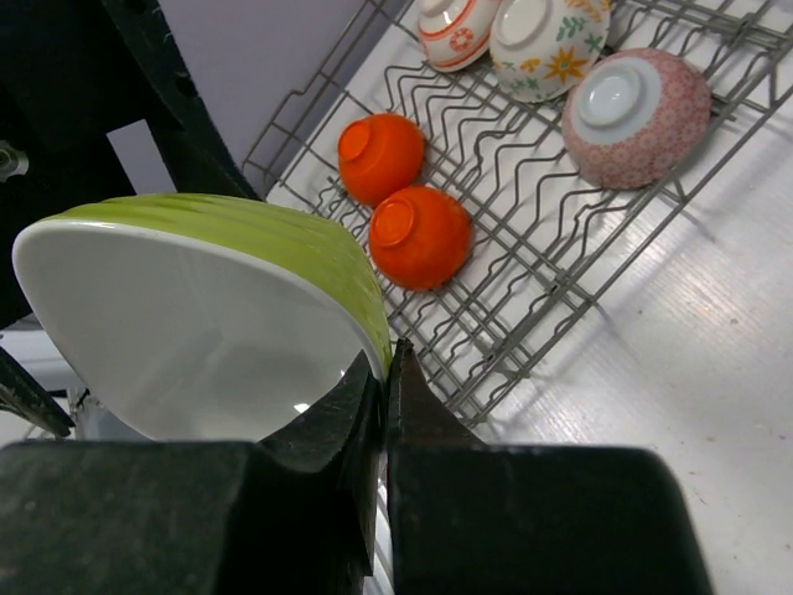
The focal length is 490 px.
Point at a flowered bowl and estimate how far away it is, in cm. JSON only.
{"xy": [547, 42], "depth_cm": 42.4}
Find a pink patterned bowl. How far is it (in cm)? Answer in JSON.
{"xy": [637, 112], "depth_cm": 36.1}
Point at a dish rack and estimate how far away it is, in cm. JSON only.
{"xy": [558, 238], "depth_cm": 44.0}
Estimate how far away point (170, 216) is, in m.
0.111
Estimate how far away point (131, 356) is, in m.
0.160
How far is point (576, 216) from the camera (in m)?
0.432
